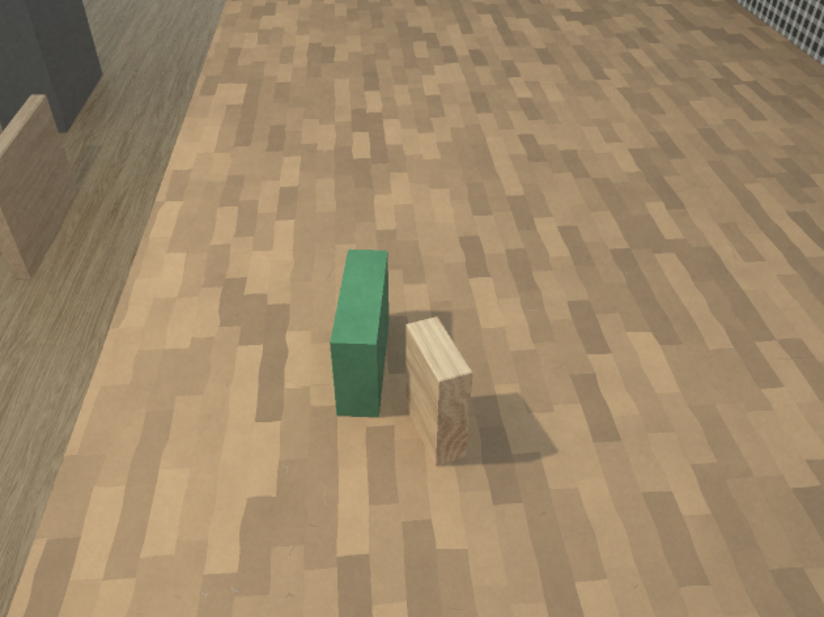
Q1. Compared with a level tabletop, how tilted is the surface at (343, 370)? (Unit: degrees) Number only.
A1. 90

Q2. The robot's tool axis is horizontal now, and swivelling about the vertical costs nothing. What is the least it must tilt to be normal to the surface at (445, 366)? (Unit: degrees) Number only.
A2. 90

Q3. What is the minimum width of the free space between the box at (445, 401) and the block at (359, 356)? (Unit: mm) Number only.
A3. 19

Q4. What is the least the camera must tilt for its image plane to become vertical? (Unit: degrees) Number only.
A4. 40

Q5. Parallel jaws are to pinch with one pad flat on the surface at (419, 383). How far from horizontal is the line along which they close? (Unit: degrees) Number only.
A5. 0

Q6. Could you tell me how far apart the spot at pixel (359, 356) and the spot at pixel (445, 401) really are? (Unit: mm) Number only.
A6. 71

